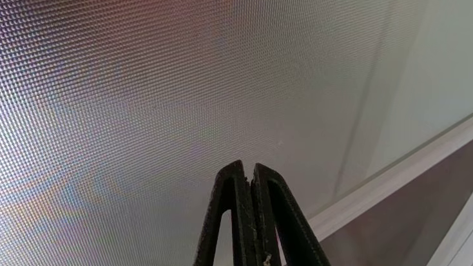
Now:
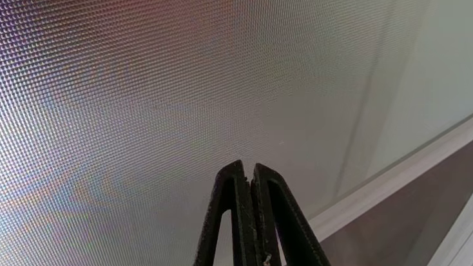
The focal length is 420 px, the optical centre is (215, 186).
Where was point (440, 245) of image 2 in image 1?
[439, 244]
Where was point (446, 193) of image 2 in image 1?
[446, 193]
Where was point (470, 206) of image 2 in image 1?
[470, 205]
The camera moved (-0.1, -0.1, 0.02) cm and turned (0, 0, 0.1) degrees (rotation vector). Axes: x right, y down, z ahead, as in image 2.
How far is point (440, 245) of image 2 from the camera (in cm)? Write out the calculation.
Same point in image 1: (439, 244)
Lens distortion: small
Without the rotation = (439, 244) rotated by (0, 0, -0.1) degrees = (439, 244)
Shift in x = 439 − 440 = -1 px, too small to triangulate
Depth by eye ≈ 63.2 cm
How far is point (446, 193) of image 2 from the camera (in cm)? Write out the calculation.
Same point in image 1: (446, 193)
Lens distortion: small
Without the rotation = (446, 193) rotated by (0, 0, -0.1) degrees = (446, 193)
Shift in x = 446 − 446 = 0 px, too small to triangulate
Depth by eye ≈ 55.0 cm
